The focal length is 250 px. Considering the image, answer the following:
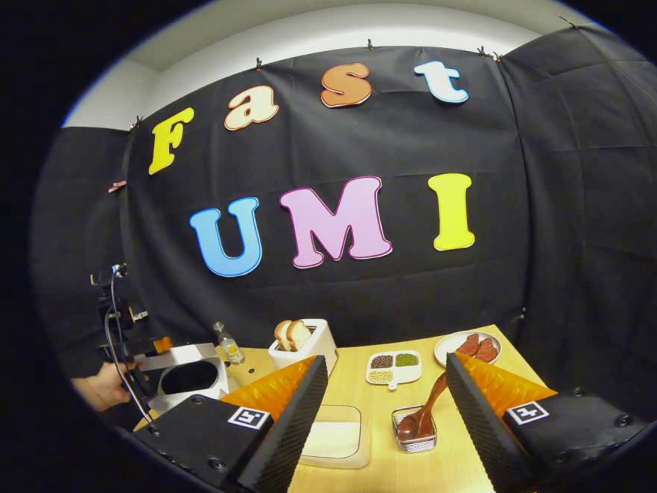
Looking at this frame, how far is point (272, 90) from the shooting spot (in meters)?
0.78

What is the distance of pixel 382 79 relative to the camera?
2.405 feet

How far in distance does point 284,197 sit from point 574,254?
1.09 m

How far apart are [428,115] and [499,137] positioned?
0.32 metres

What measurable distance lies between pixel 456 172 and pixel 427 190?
14.2cm

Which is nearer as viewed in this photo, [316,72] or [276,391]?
[276,391]

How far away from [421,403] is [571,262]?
0.77m

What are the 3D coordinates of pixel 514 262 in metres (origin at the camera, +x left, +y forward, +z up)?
(-0.726, 0.751, -0.071)

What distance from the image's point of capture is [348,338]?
0.87 m

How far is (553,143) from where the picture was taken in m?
0.54

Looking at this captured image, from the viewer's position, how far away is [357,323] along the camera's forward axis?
2.815ft

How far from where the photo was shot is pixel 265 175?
83.4 centimetres

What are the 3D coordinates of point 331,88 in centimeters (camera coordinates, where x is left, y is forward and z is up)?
(3.4, 76.0, 69.9)

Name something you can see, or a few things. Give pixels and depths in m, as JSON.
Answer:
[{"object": "chopstick holder", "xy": [415, 432], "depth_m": 0.281}]

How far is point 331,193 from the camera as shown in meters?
0.81

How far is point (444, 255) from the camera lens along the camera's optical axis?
0.78 meters

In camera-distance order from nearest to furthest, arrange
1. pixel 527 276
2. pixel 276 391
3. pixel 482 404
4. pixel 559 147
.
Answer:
pixel 482 404
pixel 276 391
pixel 559 147
pixel 527 276

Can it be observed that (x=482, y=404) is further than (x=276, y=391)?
No
